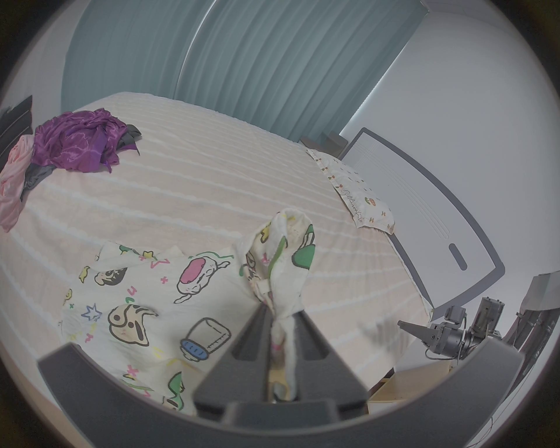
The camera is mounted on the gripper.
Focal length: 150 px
- What distance is there between the surface at [345, 326] and the surface at [192, 173]?
- 53.3 cm.
- please estimate depth for the surface at [320, 299]
- 30.1 cm.
- Can you tell how far the surface at [209, 146] is from the camera?
- 49.7 cm.
- Of the surface at [192, 173] and the surface at [345, 326], which lies nearer to the camera?
- The surface at [345, 326].
